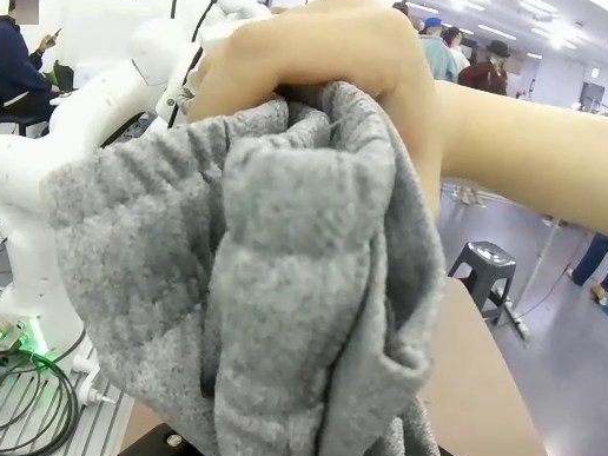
<question>Estimate the camera's range to the point at <496, 264>.
Options: 424.1 centimeters | 209.3 centimeters</question>
<answer>209.3 centimeters</answer>
<question>is the point at <133, 412> behind the point at <232, 2> depth-wise
Options: Yes | No</question>
<answer>No</answer>
<question>Of the point at <162, 402> and the point at <566, 256>, which is a longer way from the camera?
Options: the point at <566, 256> | the point at <162, 402></question>
<answer>the point at <566, 256></answer>
